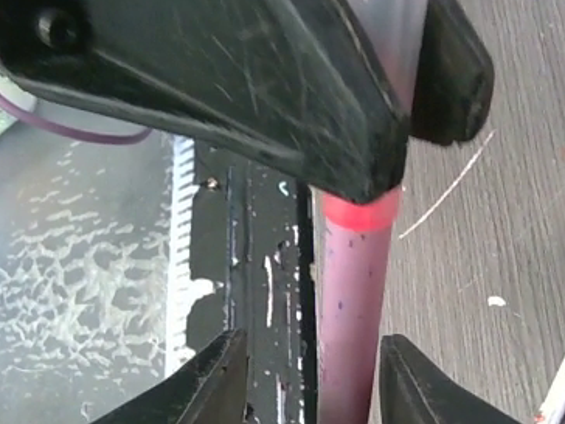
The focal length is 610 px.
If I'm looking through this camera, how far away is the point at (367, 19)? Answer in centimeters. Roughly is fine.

The point at (367, 19) sits about 8 cm away.

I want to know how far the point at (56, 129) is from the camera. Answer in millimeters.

I'd say 631 mm.

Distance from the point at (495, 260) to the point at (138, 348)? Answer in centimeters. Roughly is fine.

Somewhere around 29 cm.

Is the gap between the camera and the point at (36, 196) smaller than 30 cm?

Nope.

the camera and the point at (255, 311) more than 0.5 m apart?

Nope.

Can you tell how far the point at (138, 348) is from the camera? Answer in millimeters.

It's 473 mm away.

